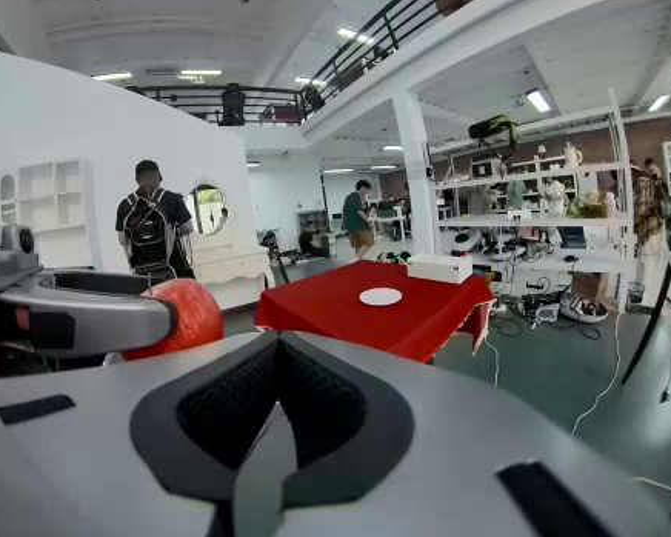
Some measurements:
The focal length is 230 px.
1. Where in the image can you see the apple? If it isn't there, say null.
x=180, y=313
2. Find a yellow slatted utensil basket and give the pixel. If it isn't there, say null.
null
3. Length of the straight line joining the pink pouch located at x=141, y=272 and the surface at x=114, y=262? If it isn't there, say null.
null
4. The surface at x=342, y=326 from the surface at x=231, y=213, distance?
Around 2.1 m.
